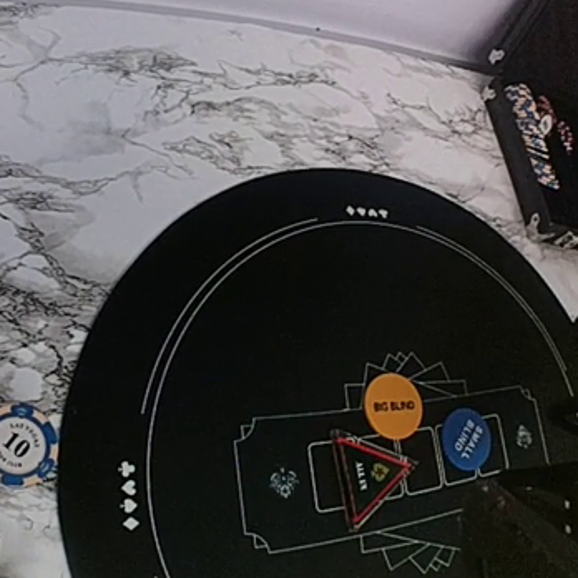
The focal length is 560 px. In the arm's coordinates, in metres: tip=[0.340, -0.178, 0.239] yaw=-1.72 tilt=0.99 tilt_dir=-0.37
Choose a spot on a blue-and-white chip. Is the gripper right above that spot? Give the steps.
Blue-and-white chip: pixel (17, 444)
Where the gripper would land: (97, 522)
Gap right in the picture: about -0.046 m
Gap up in the picture: about 0.035 m
Picture right, in the arm's axes = (cos(yaw), sin(yaw)) = (cos(-1.72), sin(-1.72)) = (-0.149, -0.989)
Picture up, in the arm's axes = (-sin(yaw), cos(yaw)) = (0.989, -0.149)
Move = gap right * picture right + gap up * picture up = -0.046 * (-0.149, -0.989) + 0.035 * (0.989, -0.149) = (0.041, 0.040) m
Target = tip + move = (0.340, -0.178) + (0.041, 0.040) = (0.381, -0.138) m
Length of the move = sqrt(0.041^2 + 0.040^2) = 0.057 m
Lined up (within 0.02 m)? 0.057 >= 0.02, so no
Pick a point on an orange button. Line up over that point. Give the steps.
Orange button: pixel (397, 407)
Where the gripper would land: (97, 522)
Gap right in the picture: about 0.205 m
Gap up in the picture: about 0.077 m
Picture right, in the arm's axes = (cos(yaw), sin(yaw)) = (cos(-1.72), sin(-1.72)) = (-0.149, -0.989)
Picture up, in the arm's axes = (-sin(yaw), cos(yaw)) = (0.989, -0.149)
Move = gap right * picture right + gap up * picture up = 0.205 * (-0.149, -0.989) + 0.077 * (0.989, -0.149) = (0.046, -0.214) m
Target = tip + move = (0.340, -0.178) + (0.046, -0.214) = (0.386, -0.392) m
Length of the move = sqrt(0.046^2 + (-0.214)^2) = 0.219 m
Lined up before the move (within 0.02 m)? 0.219 >= 0.02, so no
